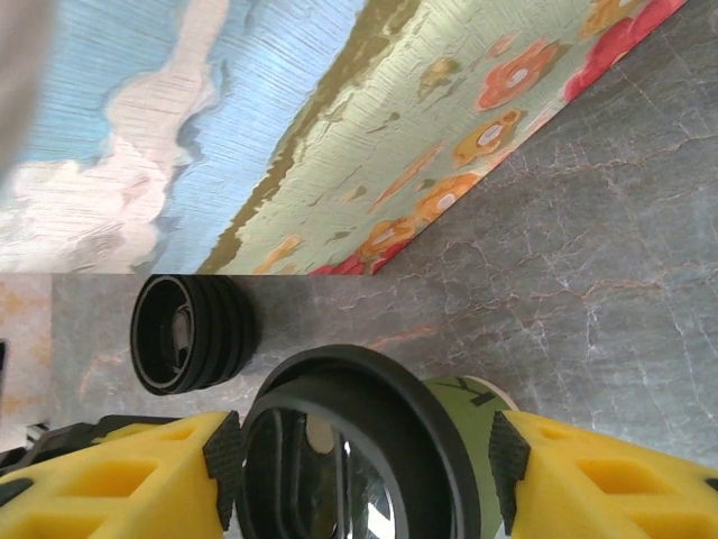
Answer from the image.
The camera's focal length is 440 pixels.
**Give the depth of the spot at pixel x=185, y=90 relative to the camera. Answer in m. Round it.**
Somewhere near 0.10 metres.

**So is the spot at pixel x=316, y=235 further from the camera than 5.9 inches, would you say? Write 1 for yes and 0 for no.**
1

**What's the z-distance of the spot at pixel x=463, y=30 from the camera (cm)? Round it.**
Estimated at 13 centimetres.

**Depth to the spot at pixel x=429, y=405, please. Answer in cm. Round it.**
Somewhere near 12 centimetres.

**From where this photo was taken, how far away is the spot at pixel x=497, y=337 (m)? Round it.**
The spot at pixel x=497, y=337 sits about 0.23 metres away.

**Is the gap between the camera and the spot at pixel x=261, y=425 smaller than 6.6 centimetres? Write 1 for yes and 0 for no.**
0

